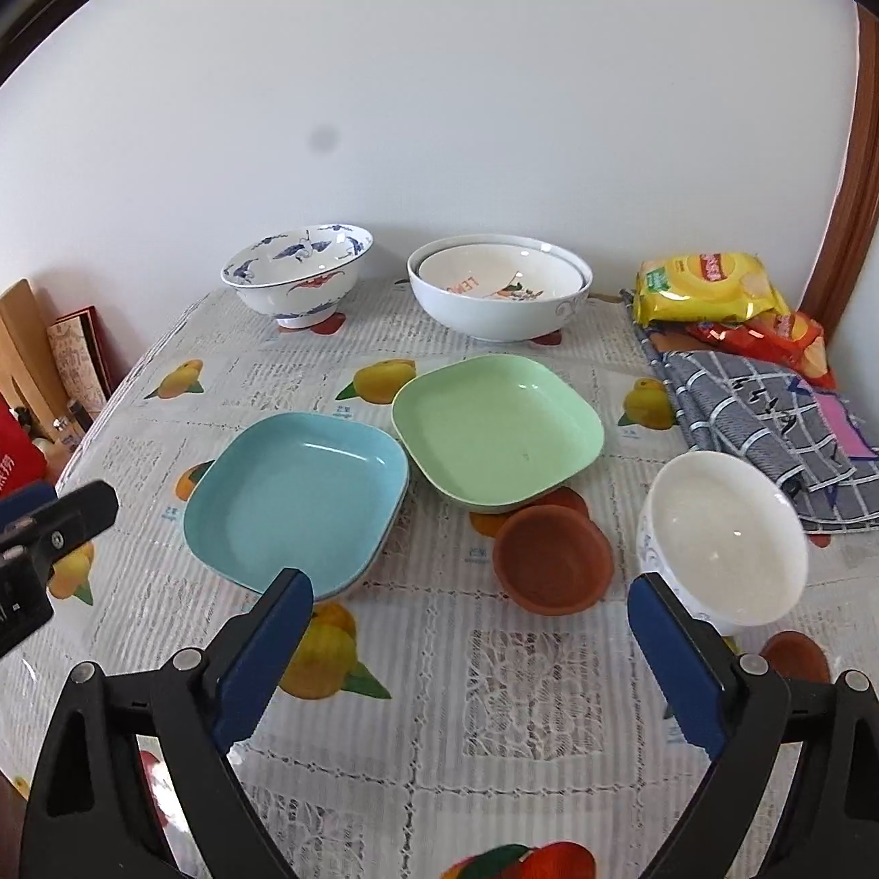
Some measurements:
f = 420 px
Question: please estimate depth for the white bowl at (547, 270)
(Unit: centimetres)
Answer: 45.7 cm.

Question: please estimate depth for the green plate
(Unit: centimetres)
Answer: 33.7 cm.

Question: Does the green plate stretch wider than 20 cm? Write 1 for yes and 0 for no.
Answer: 0

Question: How far apart are the white bowl at (547, 270) and the green plate at (494, 429) in real space, point to point, in centimetres?
Answer: 24.6 cm.

